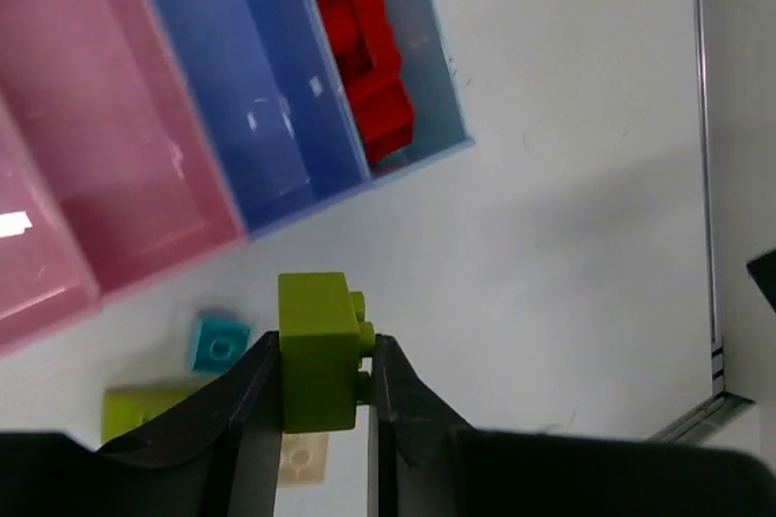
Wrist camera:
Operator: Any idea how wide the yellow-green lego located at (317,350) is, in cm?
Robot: 2.3 centimetres
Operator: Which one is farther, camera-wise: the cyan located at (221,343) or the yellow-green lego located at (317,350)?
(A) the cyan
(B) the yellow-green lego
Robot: (A)
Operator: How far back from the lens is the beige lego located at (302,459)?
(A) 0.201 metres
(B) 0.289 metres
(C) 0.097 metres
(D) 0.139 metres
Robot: (B)
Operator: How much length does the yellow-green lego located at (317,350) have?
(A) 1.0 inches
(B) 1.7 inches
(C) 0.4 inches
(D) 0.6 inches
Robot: (B)
